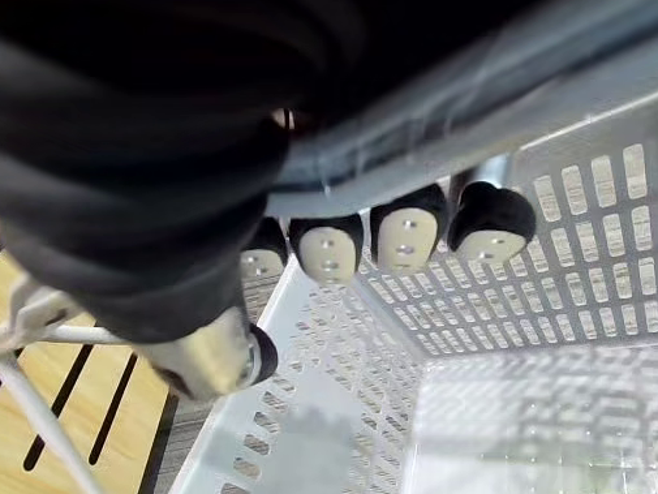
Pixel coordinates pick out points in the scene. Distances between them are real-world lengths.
Q1. How far does the spot at (x=457, y=252) sit from the spot at (x=352, y=260)? Roughly is fine.
A1. 0.03 meters

Q2. Farther one, the spot at (x=243, y=484) or the spot at (x=21, y=183)?
A2. the spot at (x=243, y=484)

Q3. Next: the spot at (x=485, y=450) or the spot at (x=352, y=260), which is closer to the camera?
A3. the spot at (x=352, y=260)

